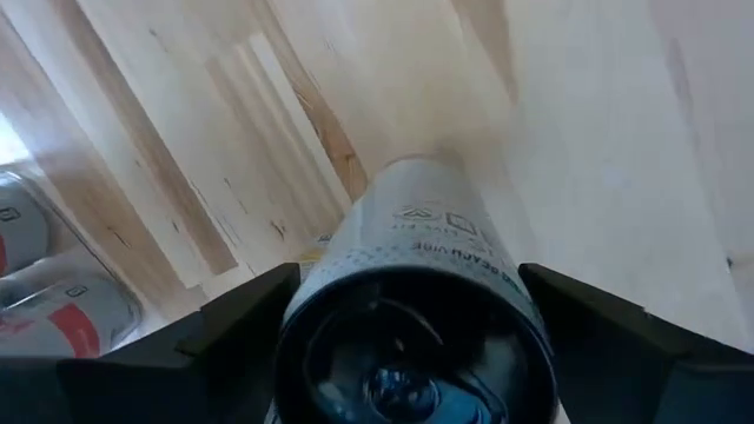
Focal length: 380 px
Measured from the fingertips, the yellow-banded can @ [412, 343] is 0.04 m away.
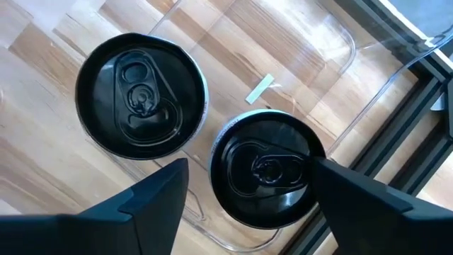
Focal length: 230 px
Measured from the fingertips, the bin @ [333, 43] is 0.21 m away.
